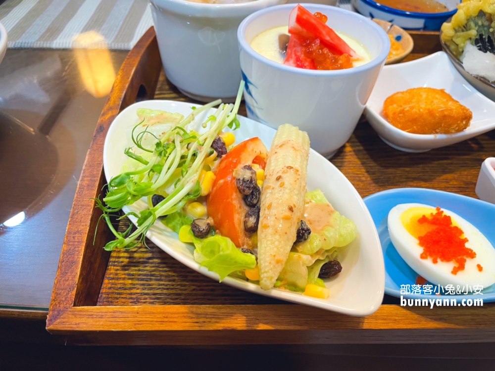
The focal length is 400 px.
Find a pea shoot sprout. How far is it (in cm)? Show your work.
Position in the image: (165, 170)
Opposite edges: (105, 249), (243, 82)
Size in pixels = √((243 − 105)² + (249 − 82)²) = 217 px
Actual size ≈ 11.9 cm
Depth = focal length × actual size / size in pixels = 400 × 11.9 / 217 = 21.9 cm
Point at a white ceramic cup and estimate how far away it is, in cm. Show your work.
Position in the image: (311, 87)
Opposite edges: (243, 72), (372, 85)
Size in pixels = √((372 − 243)² + (85 − 72)²) = 130 px
Actual size ≈ 8.0 cm
Depth = focal length × actual size / size in pixels = 400 × 8.0 / 130 = 24.6 cm
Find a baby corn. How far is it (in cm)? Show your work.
Position in the image: (281, 201)
Opposite edges: (267, 288), (293, 126)
Size in pixels = √((293 − 267)² + (288 − 126)²) = 164 px
Actual size ≈ 8.0 cm
Depth = focal length × actual size / size in pixels = 400 × 8.0 / 164 = 19.5 cm
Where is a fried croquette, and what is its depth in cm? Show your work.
Position in the image: (426, 111)
Opposite edges: (383, 106), (472, 117)
Size in pixels = √((472 − 383)² + (117 − 106)²) = 90 px
Actual size ≈ 6.1 cm
Depth = focal length × actual size / size in pixels = 400 × 6.1 / 90 = 27.1 cm
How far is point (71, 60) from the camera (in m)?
0.344
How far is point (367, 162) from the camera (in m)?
0.275
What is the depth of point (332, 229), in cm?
19.6
